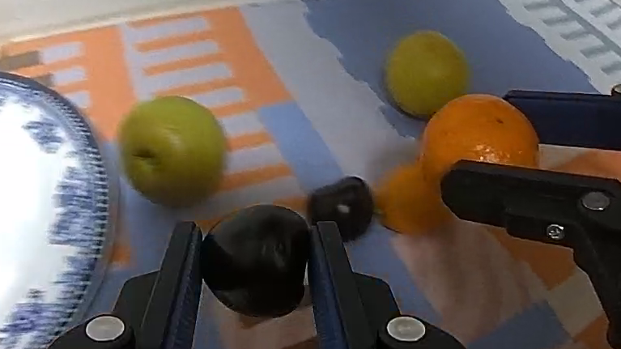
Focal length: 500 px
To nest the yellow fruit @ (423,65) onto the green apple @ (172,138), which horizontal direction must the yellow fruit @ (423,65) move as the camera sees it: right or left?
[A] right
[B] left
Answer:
[B] left
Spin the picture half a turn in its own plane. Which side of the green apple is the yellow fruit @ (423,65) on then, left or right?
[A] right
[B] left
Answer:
[B] left
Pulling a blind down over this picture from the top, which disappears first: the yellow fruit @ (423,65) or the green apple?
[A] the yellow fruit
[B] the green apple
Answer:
[A] the yellow fruit
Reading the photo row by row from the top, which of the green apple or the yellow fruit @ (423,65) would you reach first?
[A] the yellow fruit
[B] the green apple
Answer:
[A] the yellow fruit
